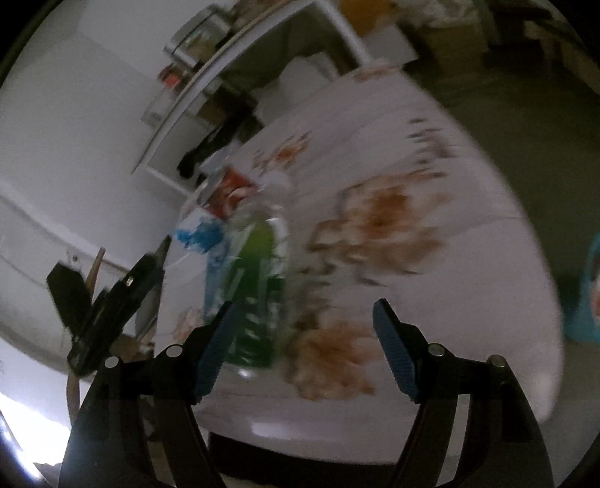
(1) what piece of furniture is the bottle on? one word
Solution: Table
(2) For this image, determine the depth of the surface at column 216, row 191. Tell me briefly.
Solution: Looks like 9.5 inches.
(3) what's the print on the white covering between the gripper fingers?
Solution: It has large orange-brown flowers on a whitish background.
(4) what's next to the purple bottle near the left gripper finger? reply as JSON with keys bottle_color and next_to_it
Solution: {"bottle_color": "green, not purple", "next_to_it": "a red item and something blue"}
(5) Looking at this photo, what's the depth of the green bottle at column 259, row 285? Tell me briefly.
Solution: It's about 7.8 inches away.
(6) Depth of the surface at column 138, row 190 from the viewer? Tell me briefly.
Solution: 53.8 inches or so.
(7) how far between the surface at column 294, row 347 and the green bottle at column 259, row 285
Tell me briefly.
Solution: Looks like 2.6 inches.
